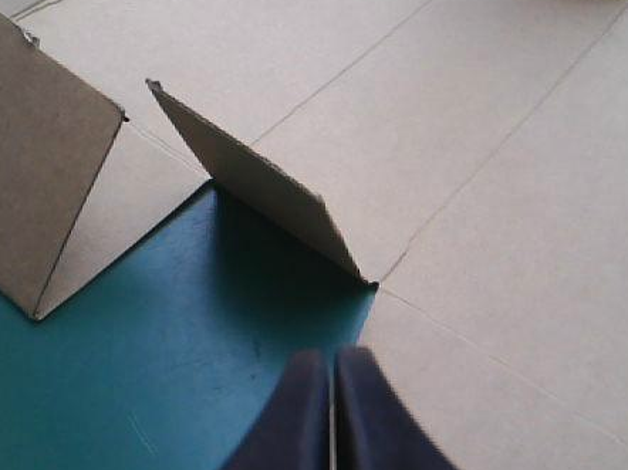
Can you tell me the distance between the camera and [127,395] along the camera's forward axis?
28.5 centimetres

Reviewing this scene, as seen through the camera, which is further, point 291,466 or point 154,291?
point 154,291

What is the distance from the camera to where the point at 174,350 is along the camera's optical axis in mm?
297

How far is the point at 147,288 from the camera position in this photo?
1.031 ft

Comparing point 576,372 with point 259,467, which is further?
point 576,372

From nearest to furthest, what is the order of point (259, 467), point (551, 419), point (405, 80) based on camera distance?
1. point (259, 467)
2. point (551, 419)
3. point (405, 80)

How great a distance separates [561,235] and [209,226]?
16.7 cm

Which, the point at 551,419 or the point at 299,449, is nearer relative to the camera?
the point at 299,449

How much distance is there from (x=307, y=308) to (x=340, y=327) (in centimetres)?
1.7

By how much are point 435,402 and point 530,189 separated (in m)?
0.125

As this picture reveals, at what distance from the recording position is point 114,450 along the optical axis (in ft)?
0.894

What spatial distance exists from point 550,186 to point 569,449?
0.133 m

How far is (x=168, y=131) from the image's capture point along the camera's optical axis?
37.1cm

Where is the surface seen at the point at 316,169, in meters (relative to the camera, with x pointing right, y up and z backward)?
(0.001, 0.033, -0.355)

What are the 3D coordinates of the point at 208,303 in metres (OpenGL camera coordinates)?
(-0.046, -0.030, -0.310)

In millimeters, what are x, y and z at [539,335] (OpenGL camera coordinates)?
(96, -43, -300)

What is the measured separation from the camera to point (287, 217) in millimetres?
317

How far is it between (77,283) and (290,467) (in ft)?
0.840

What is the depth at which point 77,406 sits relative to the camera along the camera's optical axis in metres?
0.283

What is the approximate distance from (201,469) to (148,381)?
43mm

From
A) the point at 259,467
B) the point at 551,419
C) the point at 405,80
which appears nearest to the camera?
the point at 259,467

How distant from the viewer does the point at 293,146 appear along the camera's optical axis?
36.4cm

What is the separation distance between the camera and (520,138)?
36.8cm
